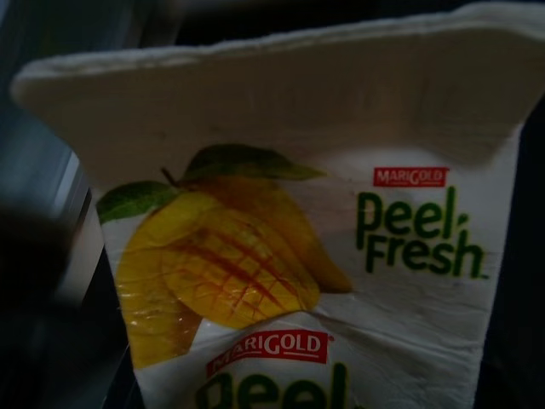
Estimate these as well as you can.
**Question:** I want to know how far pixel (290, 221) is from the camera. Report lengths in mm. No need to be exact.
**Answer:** 63

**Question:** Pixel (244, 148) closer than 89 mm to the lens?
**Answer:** Yes

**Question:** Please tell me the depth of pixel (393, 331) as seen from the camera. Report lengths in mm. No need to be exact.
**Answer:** 63

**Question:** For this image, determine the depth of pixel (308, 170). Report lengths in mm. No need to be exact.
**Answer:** 62

